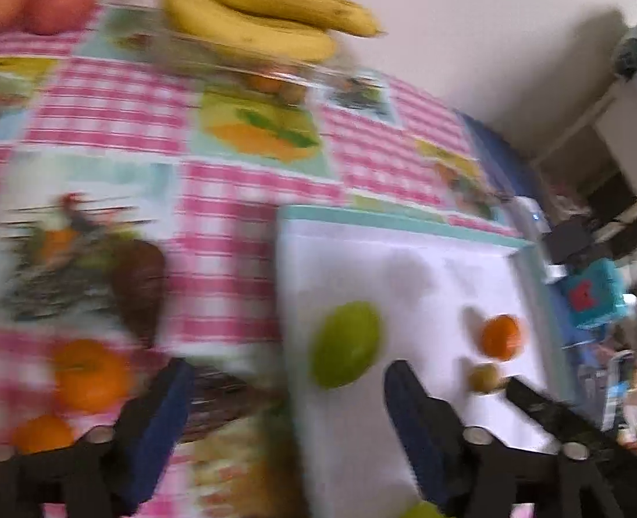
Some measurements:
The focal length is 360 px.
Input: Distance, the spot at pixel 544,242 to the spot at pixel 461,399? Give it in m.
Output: About 0.252 m, straight-line.
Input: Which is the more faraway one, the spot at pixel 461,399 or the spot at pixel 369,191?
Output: The spot at pixel 369,191 is farther.
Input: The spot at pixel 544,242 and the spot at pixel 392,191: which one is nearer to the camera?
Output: The nearer one is the spot at pixel 392,191.
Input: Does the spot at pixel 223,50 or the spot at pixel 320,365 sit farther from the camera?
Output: The spot at pixel 223,50 is further away.
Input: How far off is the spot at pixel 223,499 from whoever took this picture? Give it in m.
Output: The camera is 0.147 m from the spot at pixel 223,499.
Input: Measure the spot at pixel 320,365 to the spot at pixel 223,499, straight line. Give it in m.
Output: Just about 0.088 m.
